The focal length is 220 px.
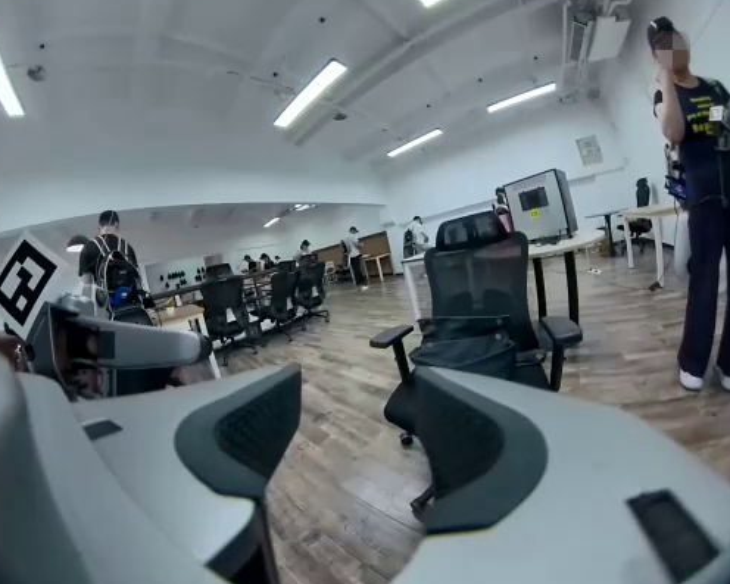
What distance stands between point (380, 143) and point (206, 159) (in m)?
3.543

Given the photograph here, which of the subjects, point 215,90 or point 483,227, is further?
point 215,90

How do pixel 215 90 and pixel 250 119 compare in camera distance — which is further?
pixel 250 119

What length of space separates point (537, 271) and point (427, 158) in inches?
174.47

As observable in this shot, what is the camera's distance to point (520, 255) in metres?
0.904

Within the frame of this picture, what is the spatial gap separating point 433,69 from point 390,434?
4.423m

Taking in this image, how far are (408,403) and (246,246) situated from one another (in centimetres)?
572.0

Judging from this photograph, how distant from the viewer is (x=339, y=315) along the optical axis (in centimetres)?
374.4

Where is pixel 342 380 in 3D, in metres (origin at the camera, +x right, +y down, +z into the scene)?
(-0.183, 0.729, 1.790)

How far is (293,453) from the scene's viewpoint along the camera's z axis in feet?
3.541

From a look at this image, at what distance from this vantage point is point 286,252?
5.562 m

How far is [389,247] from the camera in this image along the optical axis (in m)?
5.854

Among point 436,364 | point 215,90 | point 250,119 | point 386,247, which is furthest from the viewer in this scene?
point 386,247

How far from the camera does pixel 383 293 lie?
467.9cm

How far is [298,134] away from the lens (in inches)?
137.17

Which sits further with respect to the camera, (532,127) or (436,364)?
(532,127)

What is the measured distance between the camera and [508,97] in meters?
2.369

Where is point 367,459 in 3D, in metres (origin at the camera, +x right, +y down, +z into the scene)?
(0.015, 0.836, 0.995)

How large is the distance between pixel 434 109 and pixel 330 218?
3659mm

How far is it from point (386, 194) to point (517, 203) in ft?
16.253

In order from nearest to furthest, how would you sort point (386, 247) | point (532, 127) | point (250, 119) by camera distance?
1. point (250, 119)
2. point (532, 127)
3. point (386, 247)

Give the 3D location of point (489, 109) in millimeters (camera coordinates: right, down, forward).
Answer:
(2140, -2948, 2644)

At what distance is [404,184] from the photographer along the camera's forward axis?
17.714ft
